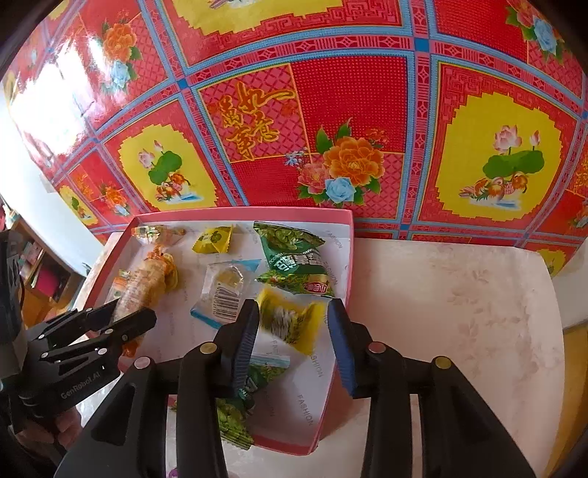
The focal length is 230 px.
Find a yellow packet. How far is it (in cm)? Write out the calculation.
Position in the image: (215, 239)
Opposite edges: (212, 227), (213, 253)
Span in the image = √((213 − 212)² + (253 − 227)²) = 26 px
True span ≈ 2.5 cm
Depth = focal length × true span ÷ span in the image = 230 × 2.5 ÷ 26 = 22.1 cm
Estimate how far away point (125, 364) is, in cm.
15.6
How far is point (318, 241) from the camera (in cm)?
17.7
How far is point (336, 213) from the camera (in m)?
0.177
